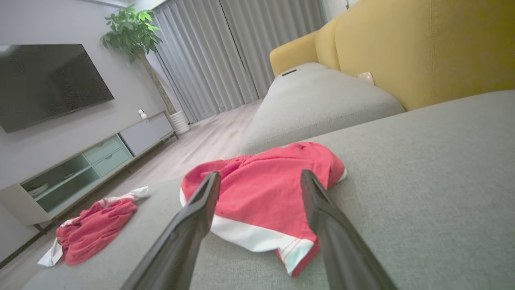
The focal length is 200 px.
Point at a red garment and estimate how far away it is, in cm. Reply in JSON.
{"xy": [85, 235], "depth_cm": 36.6}
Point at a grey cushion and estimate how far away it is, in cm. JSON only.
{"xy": [319, 101], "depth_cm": 73.7}
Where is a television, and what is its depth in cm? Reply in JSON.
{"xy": [52, 85], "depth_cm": 193.9}
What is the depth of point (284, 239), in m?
0.20
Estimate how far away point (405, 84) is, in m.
0.58
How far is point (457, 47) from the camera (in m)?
0.43
